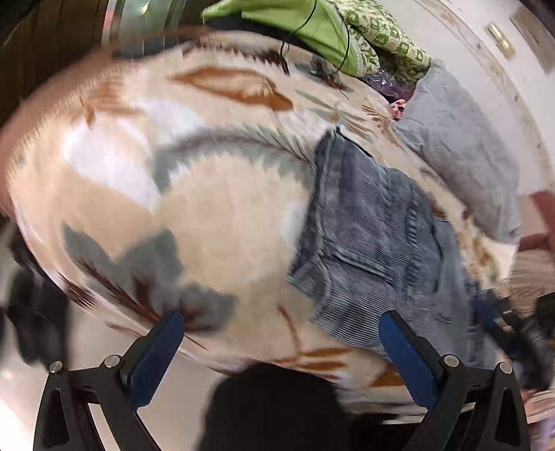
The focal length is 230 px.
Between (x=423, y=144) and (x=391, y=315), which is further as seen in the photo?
(x=423, y=144)

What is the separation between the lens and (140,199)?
13.6 centimetres

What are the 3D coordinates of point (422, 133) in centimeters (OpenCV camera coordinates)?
(37.6, -25.1, 48.4)

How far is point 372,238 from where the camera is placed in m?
0.166

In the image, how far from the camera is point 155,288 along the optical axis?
0.421 ft

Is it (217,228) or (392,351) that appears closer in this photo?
(392,351)

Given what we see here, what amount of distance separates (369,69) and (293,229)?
58.6 centimetres

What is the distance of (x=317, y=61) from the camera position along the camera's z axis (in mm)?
420

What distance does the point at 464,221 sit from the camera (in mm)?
499

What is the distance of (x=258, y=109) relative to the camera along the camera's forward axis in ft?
0.762

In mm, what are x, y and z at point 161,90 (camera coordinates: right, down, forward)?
(-119, -142, 187)

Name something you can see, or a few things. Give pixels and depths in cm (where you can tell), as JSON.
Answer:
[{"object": "pants", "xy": [375, 250], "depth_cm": 16.0}, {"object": "blanket", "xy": [214, 221], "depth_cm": 15.3}, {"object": "plain green cloth", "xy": [281, 18]}]

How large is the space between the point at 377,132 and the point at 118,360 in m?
0.493

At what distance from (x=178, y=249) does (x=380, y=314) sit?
0.136 metres

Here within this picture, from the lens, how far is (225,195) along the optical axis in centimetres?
16.3

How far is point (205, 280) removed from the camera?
13.8cm

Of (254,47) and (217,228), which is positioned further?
(254,47)

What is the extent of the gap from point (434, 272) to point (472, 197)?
1.871 ft
